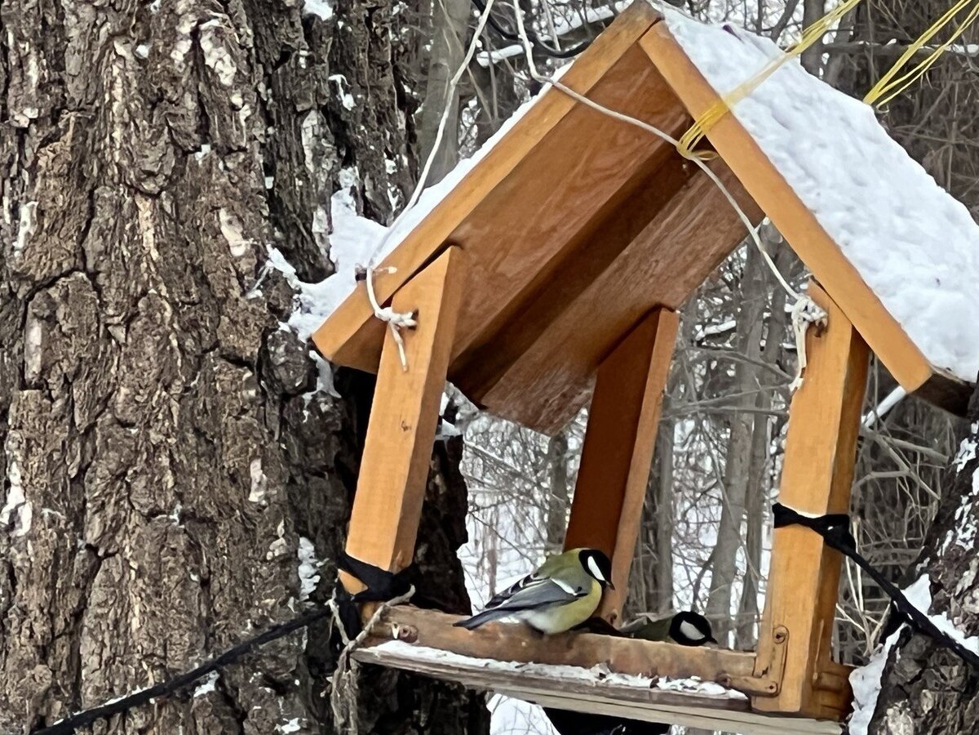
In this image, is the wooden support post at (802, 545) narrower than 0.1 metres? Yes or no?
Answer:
Yes
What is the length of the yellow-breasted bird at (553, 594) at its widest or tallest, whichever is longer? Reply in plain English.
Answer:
Around 0.13 metres, longest side.
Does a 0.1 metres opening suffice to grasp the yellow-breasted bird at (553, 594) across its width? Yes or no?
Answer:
Yes
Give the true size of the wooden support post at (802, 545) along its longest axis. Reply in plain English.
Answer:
About 0.30 metres, I think.
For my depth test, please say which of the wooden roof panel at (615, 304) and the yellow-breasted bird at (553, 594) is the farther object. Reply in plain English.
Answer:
The wooden roof panel is farther.
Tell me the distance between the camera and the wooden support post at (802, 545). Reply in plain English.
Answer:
The depth is 1.32 metres.
